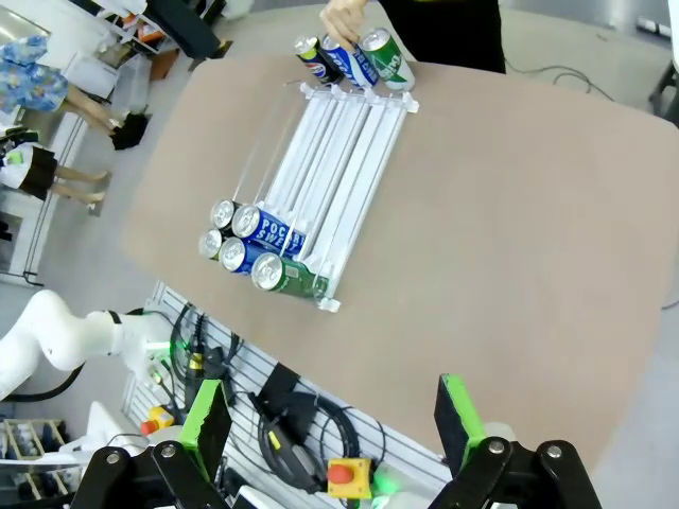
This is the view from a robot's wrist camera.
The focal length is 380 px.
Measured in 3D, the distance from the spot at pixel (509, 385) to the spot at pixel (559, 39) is 166.9 cm.
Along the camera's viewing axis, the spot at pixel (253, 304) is 70.2 cm out.
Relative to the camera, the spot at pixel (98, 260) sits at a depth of 272.2 cm.
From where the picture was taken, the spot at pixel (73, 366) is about 68.9 cm away.
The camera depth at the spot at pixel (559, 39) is 135.0 cm.
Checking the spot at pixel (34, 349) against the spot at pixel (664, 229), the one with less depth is the spot at pixel (664, 229).
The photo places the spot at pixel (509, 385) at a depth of 47.7 cm.
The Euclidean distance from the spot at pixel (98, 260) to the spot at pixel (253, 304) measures 272.0 cm.
